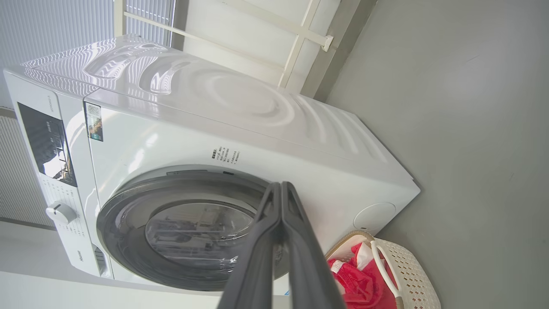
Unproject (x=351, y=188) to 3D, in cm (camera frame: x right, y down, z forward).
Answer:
(17.9, 4.0, 47.9)

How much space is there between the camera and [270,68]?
1300 mm

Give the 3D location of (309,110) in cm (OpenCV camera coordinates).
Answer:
(12.1, -20.3, 69.8)

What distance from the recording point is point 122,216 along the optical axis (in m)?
0.433

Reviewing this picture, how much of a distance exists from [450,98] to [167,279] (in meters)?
0.918

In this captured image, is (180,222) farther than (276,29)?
No

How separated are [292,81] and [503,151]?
116.7cm

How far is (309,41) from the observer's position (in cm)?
122.4

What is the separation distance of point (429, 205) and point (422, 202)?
0.021 meters

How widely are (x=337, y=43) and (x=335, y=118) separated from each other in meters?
0.603

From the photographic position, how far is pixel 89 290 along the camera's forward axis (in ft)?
4.962

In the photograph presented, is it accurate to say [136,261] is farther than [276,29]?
No

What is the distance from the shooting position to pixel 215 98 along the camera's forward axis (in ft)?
1.671

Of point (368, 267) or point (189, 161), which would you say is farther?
point (368, 267)

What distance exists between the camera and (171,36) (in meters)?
1.173

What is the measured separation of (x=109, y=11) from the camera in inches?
42.66

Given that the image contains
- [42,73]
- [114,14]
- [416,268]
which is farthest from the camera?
[114,14]

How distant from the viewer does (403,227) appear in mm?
560

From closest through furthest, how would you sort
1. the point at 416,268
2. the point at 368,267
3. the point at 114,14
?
the point at 416,268 < the point at 368,267 < the point at 114,14

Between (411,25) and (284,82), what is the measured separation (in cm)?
74.2

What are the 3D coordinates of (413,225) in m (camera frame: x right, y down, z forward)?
(0.365, 0.141, 0.535)

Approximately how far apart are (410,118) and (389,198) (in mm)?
284

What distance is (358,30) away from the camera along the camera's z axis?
100.0 cm
